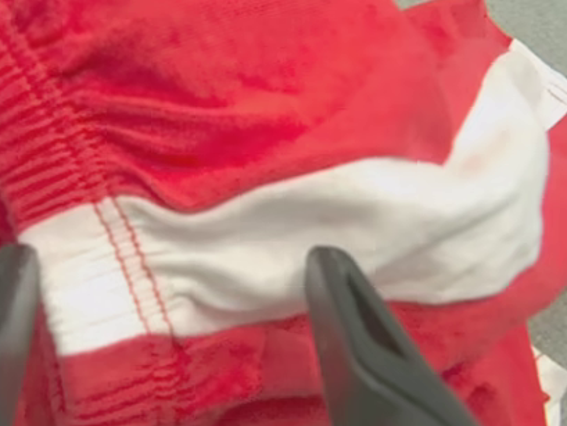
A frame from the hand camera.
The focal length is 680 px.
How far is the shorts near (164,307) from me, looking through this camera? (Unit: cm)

The camera is 10.5 centimetres from the shorts near (164,307).

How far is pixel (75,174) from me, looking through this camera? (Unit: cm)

The camera is 10.6 centimetres from pixel (75,174).

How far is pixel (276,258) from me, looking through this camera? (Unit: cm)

The camera is 11.2 centimetres from pixel (276,258).

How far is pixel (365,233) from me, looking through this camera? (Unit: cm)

The camera is 11.8 centimetres from pixel (365,233).

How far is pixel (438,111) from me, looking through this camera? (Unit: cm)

The camera is 13.6 centimetres from pixel (438,111).

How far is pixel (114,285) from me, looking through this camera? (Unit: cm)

The camera is 10.3 centimetres from pixel (114,285).

